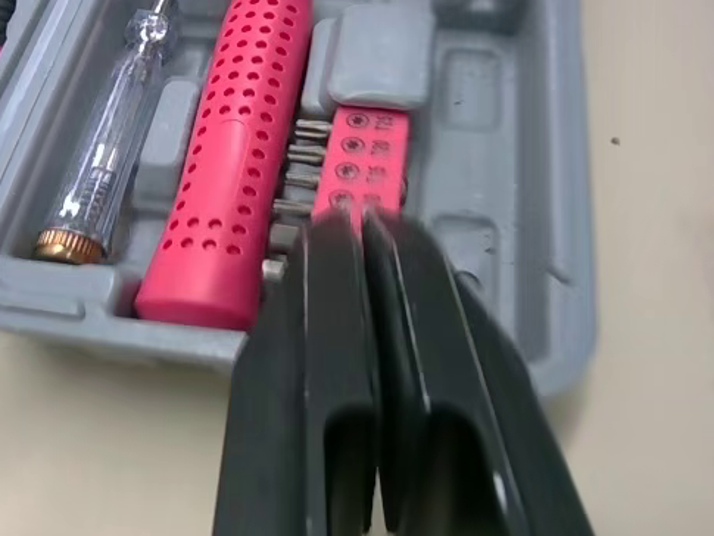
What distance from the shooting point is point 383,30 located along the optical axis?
0.423ft

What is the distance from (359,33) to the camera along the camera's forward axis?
0.421 feet

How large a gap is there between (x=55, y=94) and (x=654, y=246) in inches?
5.31

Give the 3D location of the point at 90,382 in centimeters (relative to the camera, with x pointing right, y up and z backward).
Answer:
(-5.5, -2.3, -11.5)

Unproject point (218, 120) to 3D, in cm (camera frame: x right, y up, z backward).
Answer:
(-2.9, 3.1, -11.9)

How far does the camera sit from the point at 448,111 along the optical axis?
13.3 cm

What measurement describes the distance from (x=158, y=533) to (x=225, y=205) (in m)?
0.06

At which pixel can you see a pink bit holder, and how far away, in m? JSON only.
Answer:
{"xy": [362, 164], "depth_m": 0.114}

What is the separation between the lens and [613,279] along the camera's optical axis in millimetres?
122

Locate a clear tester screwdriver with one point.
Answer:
(105,152)

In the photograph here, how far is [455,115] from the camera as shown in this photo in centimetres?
13.3

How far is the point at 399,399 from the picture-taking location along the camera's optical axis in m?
0.06

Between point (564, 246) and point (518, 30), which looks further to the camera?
point (518, 30)

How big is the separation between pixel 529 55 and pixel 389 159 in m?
0.05

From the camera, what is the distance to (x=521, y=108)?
0.431 ft

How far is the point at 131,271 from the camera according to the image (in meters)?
0.11

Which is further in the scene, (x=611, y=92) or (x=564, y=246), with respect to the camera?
(x=611, y=92)
